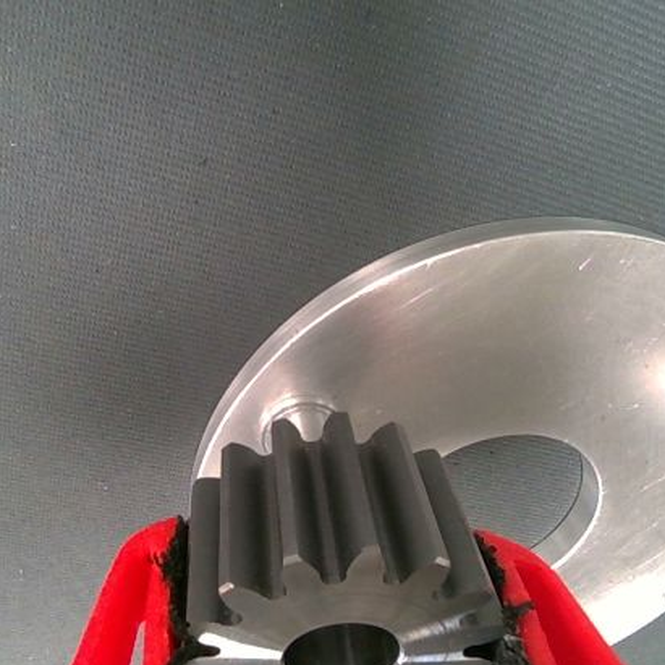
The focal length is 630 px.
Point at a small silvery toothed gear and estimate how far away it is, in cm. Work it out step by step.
Position in the image: (342, 594)
Endpoints: (190, 579), (486, 569)
Span in the image = √((486 − 190)² + (579 − 569)²) = 296 px
True span ≈ 3.7 cm
Depth = focal length × true span ÷ span in the image = 630 × 3.7 ÷ 296 = 7.9 cm
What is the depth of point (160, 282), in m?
0.11
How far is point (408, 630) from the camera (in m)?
0.08
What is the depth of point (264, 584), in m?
0.07
